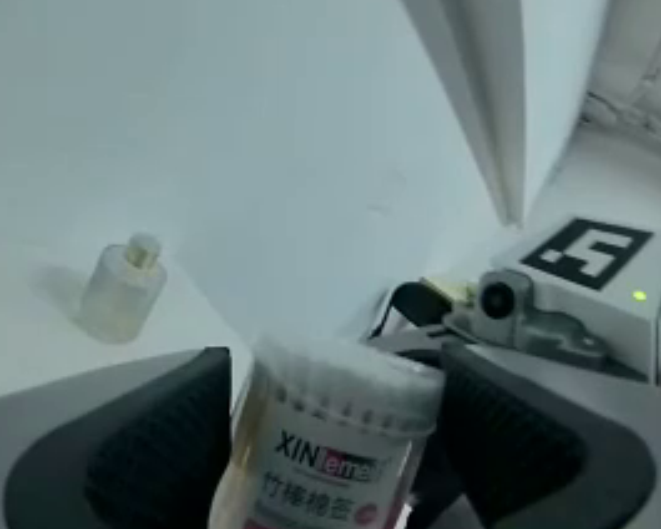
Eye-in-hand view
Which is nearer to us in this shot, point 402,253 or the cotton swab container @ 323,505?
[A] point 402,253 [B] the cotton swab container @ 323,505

B

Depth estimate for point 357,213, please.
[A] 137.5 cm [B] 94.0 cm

B

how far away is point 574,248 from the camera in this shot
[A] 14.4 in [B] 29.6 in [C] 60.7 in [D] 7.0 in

D

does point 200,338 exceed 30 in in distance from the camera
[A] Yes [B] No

B

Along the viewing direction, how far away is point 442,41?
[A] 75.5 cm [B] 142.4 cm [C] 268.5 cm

A

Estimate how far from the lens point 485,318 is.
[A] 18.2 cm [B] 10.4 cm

A

